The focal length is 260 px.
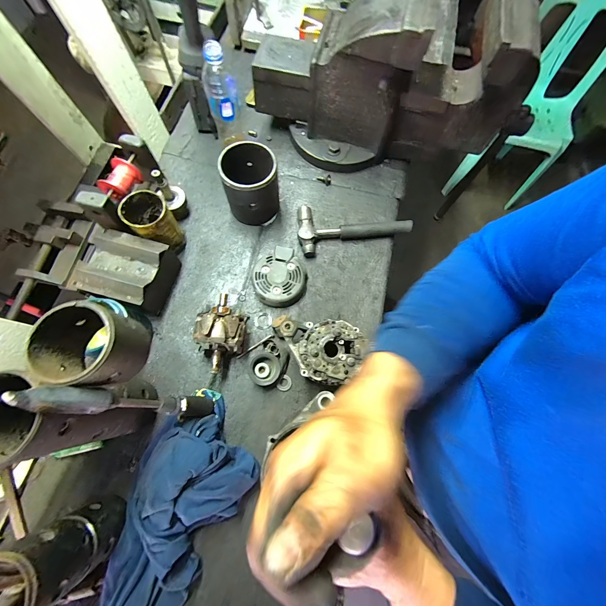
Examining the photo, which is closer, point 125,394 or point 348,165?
point 125,394

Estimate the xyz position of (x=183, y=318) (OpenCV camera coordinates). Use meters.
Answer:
(-0.234, 0.031, 0.517)

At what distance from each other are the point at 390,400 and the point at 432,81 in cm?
62.6

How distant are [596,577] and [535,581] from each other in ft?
0.167

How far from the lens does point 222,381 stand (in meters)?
0.492

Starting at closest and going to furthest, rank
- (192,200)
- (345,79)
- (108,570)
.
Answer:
(108,570), (345,79), (192,200)

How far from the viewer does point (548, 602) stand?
0.560ft

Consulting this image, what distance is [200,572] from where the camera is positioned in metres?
0.397

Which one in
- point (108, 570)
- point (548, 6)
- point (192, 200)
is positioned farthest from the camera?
point (548, 6)

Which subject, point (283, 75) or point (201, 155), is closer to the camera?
point (283, 75)

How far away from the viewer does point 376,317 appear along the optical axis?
21.12 inches

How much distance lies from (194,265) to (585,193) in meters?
0.564

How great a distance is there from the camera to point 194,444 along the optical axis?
1.283ft

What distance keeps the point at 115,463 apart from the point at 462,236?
6.729ft

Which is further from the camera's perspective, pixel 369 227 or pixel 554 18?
pixel 554 18

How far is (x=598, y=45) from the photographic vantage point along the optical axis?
1654 millimetres

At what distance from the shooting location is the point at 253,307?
0.532 meters

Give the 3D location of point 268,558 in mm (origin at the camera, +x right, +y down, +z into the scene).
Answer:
(-17, 123, 127)

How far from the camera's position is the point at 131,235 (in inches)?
19.01

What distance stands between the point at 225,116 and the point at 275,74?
12.9 centimetres

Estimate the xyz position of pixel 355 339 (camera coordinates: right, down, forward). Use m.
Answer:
(0.085, 0.060, 0.432)

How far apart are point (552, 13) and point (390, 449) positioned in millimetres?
1917

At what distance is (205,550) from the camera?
0.414 meters
